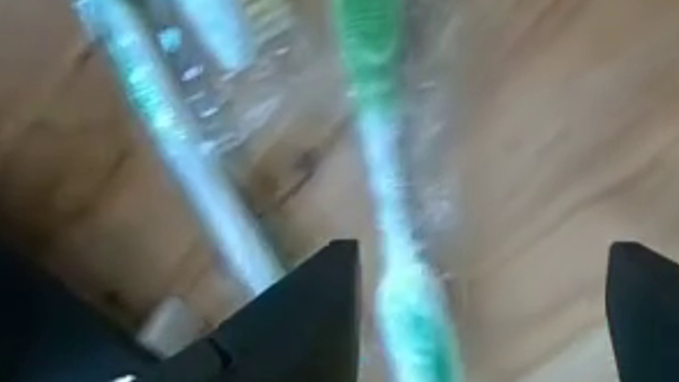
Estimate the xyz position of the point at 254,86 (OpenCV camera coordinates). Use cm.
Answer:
(-1.7, -2.2, 15.4)

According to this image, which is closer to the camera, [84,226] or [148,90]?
[148,90]

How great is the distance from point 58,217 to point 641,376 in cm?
14.0

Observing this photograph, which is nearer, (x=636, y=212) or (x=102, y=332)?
(x=636, y=212)

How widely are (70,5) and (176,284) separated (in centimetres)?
6.8

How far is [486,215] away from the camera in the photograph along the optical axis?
0.158 meters

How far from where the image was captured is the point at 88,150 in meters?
0.173

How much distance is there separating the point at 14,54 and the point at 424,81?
89 mm

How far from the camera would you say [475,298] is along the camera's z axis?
168 millimetres

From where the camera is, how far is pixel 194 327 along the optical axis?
0.613 feet

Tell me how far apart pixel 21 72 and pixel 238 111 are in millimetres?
50

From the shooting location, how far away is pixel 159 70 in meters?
0.153

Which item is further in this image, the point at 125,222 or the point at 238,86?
the point at 125,222

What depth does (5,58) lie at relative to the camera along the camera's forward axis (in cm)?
16.7

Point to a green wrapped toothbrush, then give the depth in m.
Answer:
(385, 169), 0.155 m

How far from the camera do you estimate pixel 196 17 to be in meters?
0.147

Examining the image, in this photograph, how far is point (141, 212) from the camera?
177 millimetres

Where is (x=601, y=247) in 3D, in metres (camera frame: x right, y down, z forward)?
(0.056, 0.012, 0.155)
